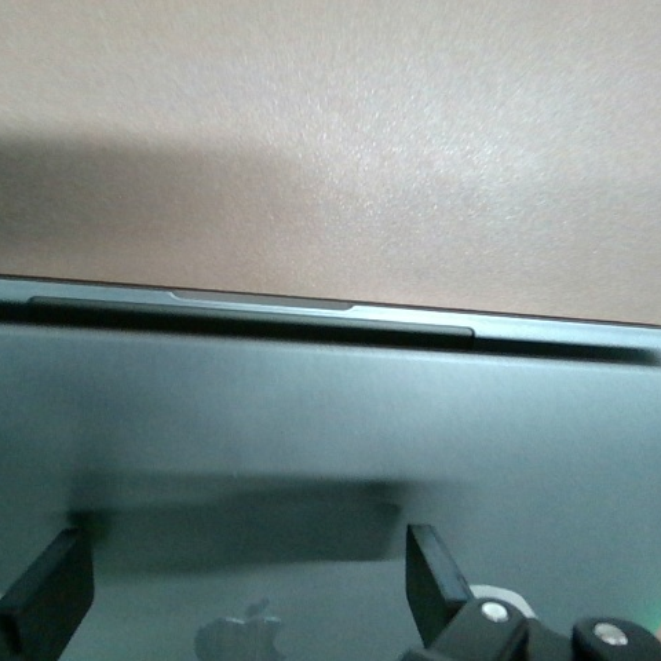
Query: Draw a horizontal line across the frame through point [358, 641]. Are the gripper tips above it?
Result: yes
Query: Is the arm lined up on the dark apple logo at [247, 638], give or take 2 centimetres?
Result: no
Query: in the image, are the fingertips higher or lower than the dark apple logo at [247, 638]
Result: higher
